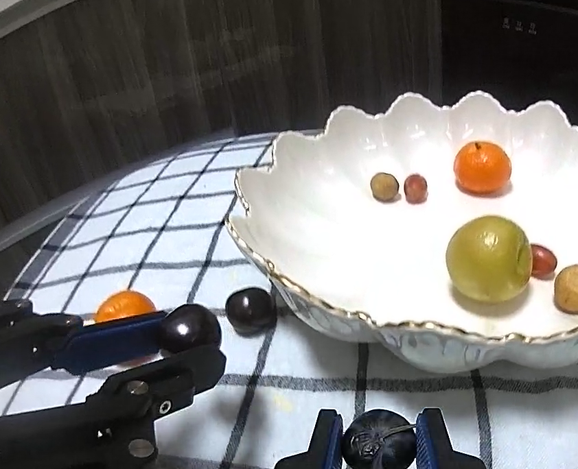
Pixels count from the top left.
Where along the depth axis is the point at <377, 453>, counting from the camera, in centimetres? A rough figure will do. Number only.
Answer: 10
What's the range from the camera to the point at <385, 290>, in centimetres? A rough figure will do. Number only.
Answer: 24
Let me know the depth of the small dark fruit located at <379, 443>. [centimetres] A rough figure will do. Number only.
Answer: 10
